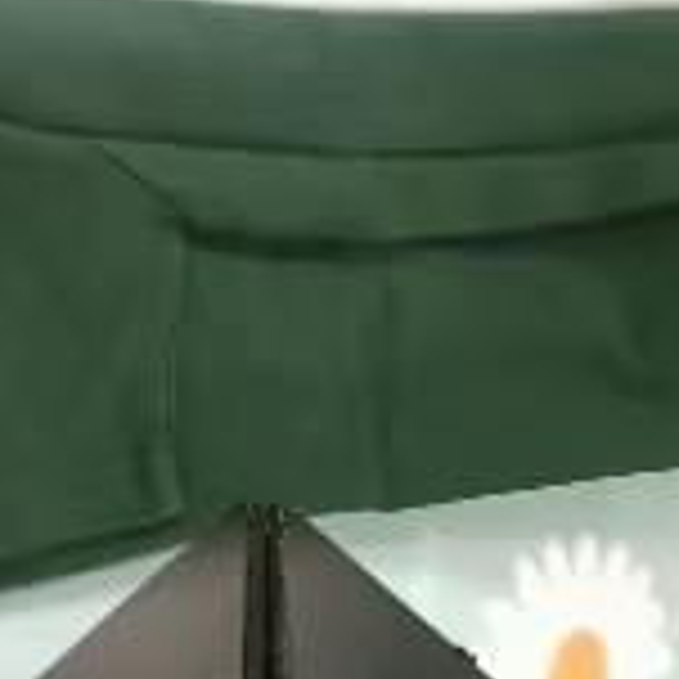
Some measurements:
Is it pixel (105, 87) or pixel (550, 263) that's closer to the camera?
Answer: pixel (105, 87)
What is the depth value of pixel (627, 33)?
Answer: 19.4 inches
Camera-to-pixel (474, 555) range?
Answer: 16.4 inches
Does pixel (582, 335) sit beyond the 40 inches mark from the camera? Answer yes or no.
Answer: no
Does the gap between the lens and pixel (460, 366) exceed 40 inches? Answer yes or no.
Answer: no
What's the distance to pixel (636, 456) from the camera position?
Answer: 18.5 inches
